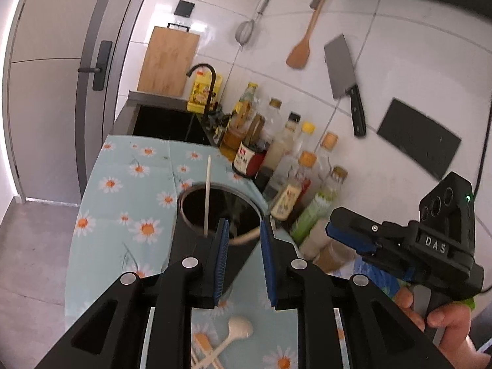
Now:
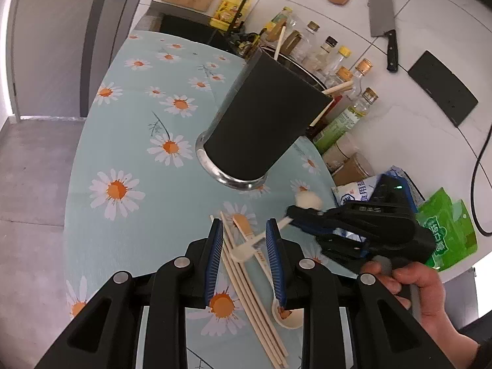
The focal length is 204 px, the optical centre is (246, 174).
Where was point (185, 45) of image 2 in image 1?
[157, 148]
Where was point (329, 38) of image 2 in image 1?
[291, 114]
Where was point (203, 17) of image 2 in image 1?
[179, 103]
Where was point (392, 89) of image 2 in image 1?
[363, 157]
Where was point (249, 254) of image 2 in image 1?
[207, 365]
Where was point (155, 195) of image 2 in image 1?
hidden
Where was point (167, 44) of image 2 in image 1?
[139, 151]
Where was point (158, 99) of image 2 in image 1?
[127, 226]
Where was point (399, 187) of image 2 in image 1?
hidden
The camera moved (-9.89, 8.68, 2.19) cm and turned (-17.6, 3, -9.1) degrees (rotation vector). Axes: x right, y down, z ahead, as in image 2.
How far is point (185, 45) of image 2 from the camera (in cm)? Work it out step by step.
Match in image 1: (157, 148)
Lens distortion: too large to triangulate
Depth ≈ 51.2 cm
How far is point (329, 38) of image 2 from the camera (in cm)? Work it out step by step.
Match in image 1: (291, 114)
Lens distortion: too large to triangulate
Depth ≈ 43.8 cm
